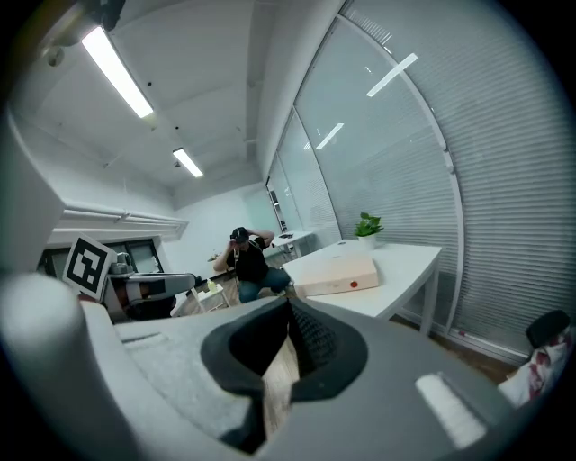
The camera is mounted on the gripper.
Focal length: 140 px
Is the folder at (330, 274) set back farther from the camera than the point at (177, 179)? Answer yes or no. No
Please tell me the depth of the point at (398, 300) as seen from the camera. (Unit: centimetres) 32.0 cm
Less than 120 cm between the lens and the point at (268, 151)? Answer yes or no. No
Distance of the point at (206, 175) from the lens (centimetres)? 394.0 cm
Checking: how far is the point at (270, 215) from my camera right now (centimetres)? 439.8 cm
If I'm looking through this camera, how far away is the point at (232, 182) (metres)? 4.147 m
